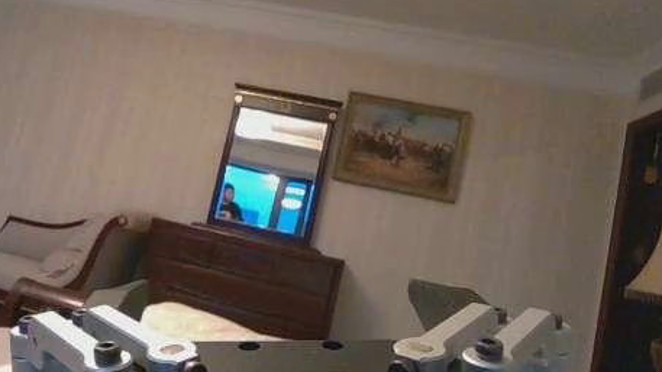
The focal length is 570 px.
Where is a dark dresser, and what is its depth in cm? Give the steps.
Pixel: (273, 287)
Edge pixels: (145, 260), (335, 301)
Span in the image = √((335 - 145)² + (301 - 260)²) = 194 px
Physical span ≈ 111.0 cm
Depth = focal length × physical span / span in the image = 570 × 111.0 / 194 = 326.1 cm
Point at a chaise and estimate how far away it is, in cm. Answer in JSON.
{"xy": [38, 265], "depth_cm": 351.8}
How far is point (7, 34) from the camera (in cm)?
422.4
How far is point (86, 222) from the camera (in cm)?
387.4
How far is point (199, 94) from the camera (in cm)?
393.4
